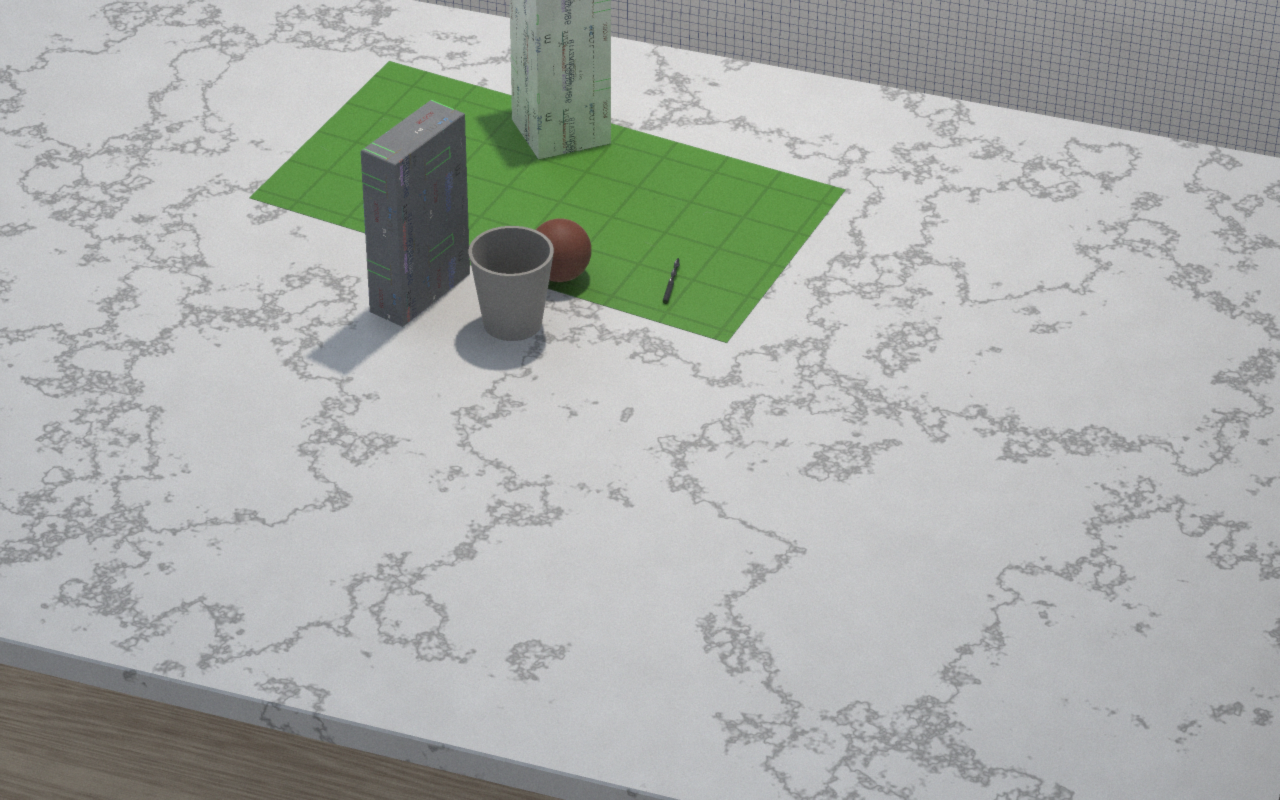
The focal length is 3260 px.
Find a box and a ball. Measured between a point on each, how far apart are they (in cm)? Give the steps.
Box: pixel (416, 212), depth: about 282.0 cm
Ball: pixel (567, 248), depth: about 288.6 cm
Offset across the image: about 13.2 cm
Depth offset = 288.6 - 282.0 = 6.6 cm
Total distance = sqrt(offset across the image^2 + depth offset^2) = sqrt(13.2^2 + 6.6^2) = 14.8 cm
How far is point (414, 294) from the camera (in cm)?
286.7
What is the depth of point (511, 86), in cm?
310.2
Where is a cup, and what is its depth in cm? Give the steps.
Position in the image: (511, 280)
Edges: (497, 338), (515, 226)
Span in pixels = sqrt((515 - 497)^2 + (338 - 226)^2) = 113 px
True span: about 9.9 cm
Distance = focal length * true span / span in pixels = 3260 * 9.9 / 113 = 285.6 cm
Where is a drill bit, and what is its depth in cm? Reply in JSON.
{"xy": [671, 282], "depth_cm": 291.5}
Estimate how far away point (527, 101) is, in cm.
306.4
